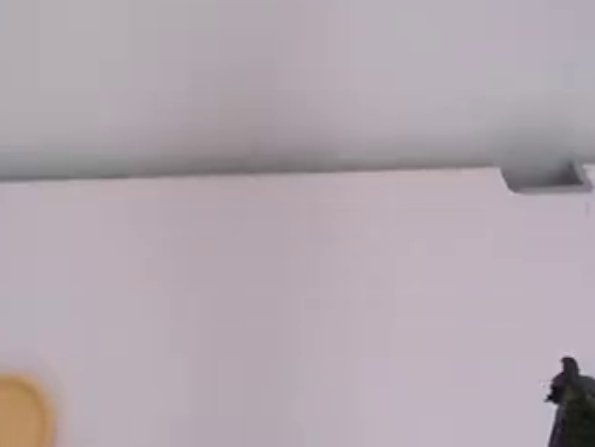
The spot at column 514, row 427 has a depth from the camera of 42.8 centimetres.
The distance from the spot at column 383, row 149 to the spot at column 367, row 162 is 1.8 centimetres.
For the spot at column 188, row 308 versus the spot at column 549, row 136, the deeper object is the spot at column 549, row 136.
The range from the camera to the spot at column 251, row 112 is 55.3 centimetres.
